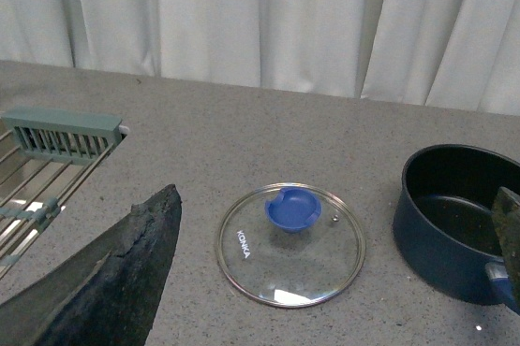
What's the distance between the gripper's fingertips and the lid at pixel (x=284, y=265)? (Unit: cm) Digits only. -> 32.5
